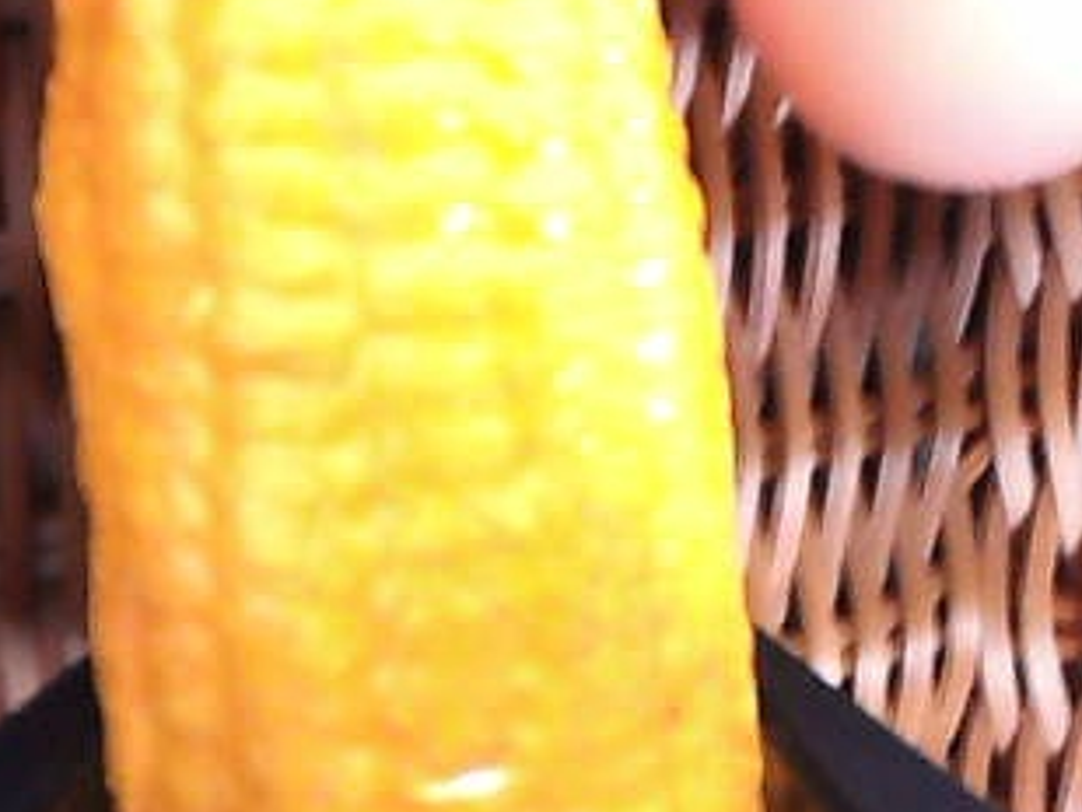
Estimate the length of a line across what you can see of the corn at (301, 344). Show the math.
True size ≈ 3.7 cm
Opposite edges: (71, 371), (714, 296)
Size in the image = √((714 - 71)² + (371 - 296)²) = 647 px
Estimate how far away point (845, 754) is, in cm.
9.7
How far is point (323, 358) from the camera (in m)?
0.082
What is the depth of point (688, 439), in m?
0.088
